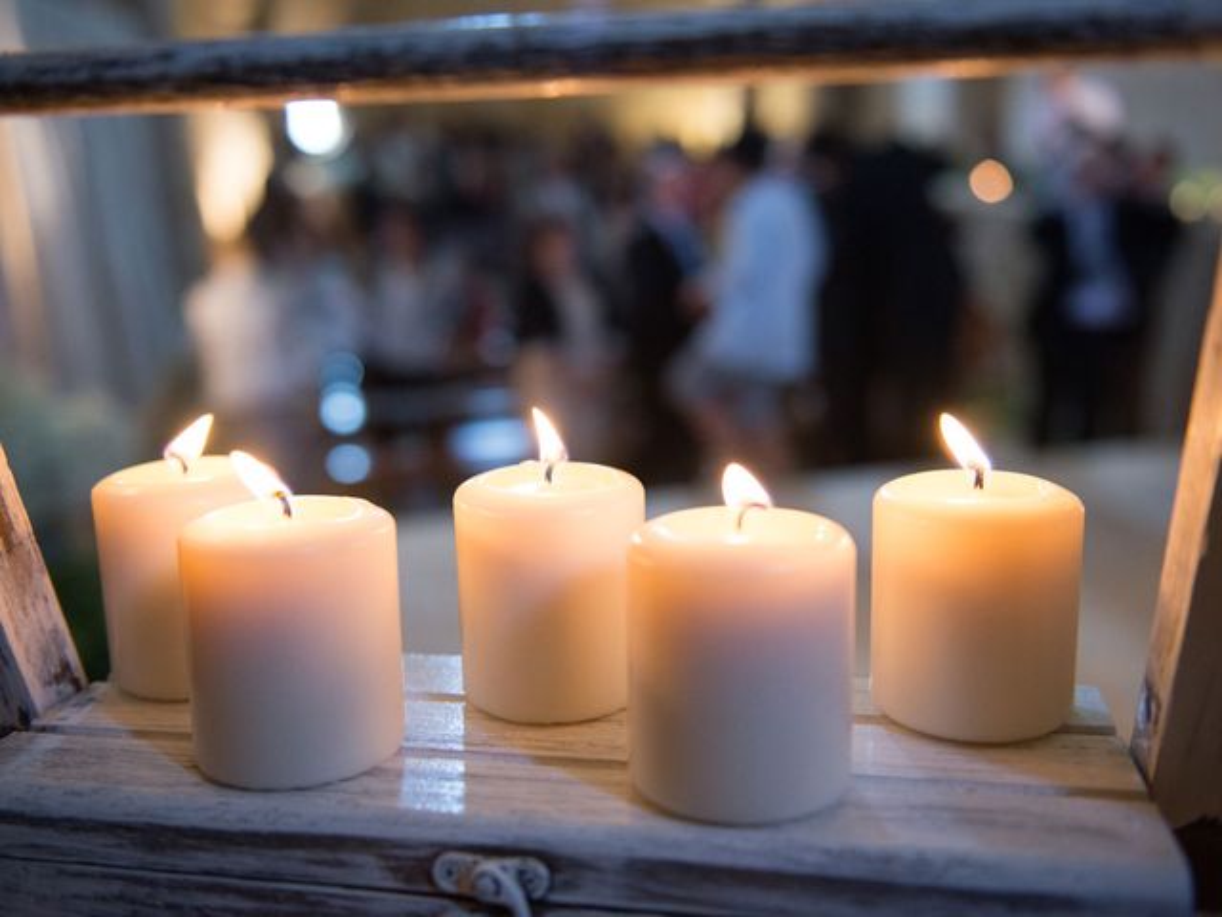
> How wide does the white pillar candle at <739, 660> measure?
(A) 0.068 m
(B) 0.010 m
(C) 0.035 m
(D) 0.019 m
A
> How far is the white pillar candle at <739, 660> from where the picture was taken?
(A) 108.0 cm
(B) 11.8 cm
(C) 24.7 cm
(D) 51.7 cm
D
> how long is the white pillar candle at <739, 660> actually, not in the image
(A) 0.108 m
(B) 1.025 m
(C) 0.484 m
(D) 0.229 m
A
